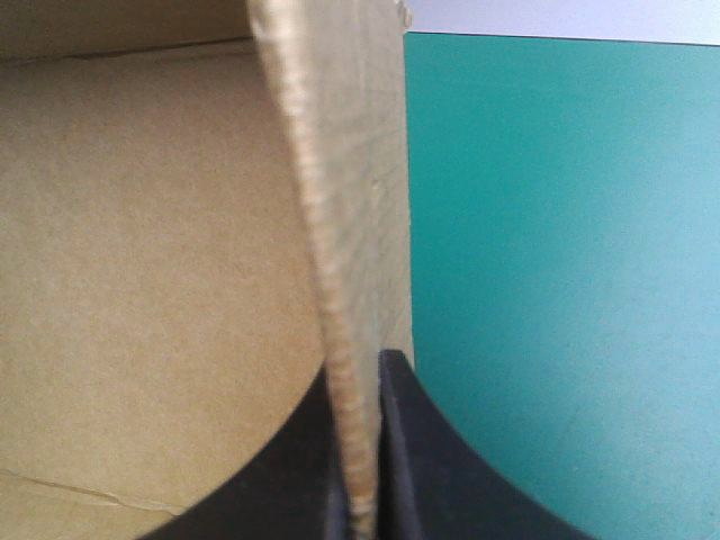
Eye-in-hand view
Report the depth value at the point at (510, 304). 15.3 in
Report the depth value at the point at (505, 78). 18.7 in
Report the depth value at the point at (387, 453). 3.4 in
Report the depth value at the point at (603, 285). 14.4 in
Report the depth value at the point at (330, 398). 3.7 in
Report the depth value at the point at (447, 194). 17.7 in
